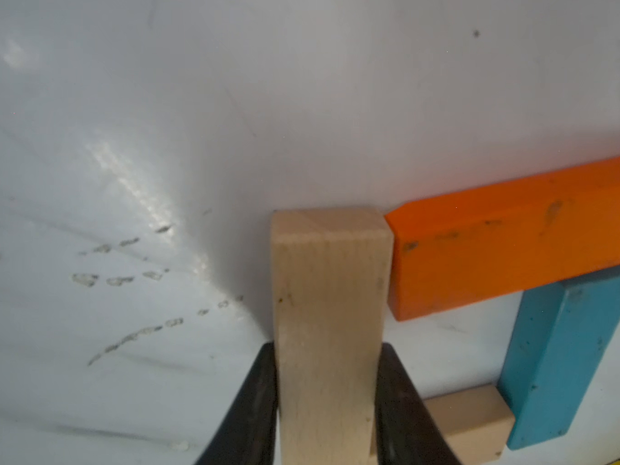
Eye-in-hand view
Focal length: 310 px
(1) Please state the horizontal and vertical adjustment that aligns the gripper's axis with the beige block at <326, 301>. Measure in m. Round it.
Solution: Left: 0.00 metres, up: 0.03 metres
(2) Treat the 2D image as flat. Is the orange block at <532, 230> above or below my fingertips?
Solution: Above
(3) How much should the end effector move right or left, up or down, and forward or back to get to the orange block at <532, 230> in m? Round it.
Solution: Right: 0.05 metres, up: 0.04 metres, forward: 0.01 metres
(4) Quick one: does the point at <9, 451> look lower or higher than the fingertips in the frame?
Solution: Lower
